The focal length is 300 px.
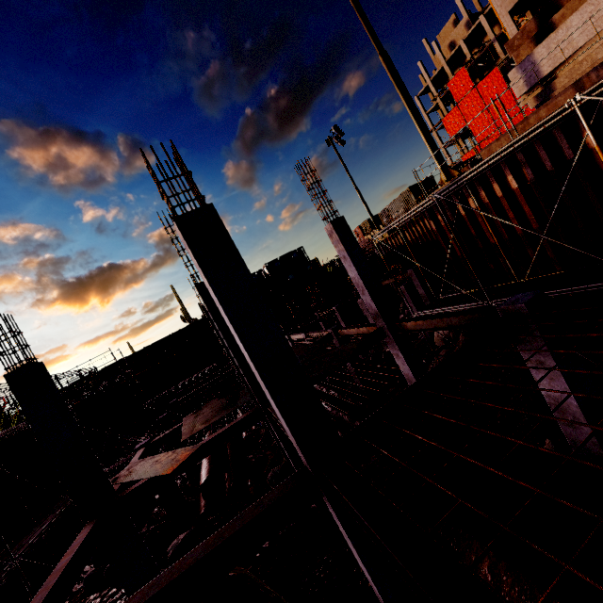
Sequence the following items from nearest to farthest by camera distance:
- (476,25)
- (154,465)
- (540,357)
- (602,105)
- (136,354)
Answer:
(540,357) < (602,105) < (154,465) < (136,354) < (476,25)

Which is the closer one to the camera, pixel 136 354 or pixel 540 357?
pixel 540 357

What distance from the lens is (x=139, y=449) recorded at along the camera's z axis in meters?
12.3

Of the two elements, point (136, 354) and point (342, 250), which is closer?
point (342, 250)

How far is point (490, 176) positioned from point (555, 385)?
6.73m

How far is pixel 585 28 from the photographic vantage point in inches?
341

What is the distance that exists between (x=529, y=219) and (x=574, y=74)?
475 centimetres

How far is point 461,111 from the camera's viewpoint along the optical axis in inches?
2285

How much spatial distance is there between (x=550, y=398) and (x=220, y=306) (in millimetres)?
6923

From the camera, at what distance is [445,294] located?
23.3 meters

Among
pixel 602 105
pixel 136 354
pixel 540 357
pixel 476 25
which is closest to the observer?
pixel 540 357

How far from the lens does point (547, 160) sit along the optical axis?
26.6 ft

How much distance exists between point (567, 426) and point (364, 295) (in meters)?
6.32

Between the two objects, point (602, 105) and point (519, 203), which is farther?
point (519, 203)

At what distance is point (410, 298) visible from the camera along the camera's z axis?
1686 centimetres

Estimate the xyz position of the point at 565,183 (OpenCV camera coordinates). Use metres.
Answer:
(6.98, -3.12, 7.96)

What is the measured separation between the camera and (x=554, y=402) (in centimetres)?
626

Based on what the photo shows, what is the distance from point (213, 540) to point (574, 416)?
6981mm

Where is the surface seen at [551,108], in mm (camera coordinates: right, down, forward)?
(7169, -5522, 8641)

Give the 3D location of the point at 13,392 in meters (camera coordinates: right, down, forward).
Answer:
(-7.10, 2.24, 7.44)

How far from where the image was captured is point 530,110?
1779 inches

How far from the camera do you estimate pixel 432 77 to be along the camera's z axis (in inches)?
2255

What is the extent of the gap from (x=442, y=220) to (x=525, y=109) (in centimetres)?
5116
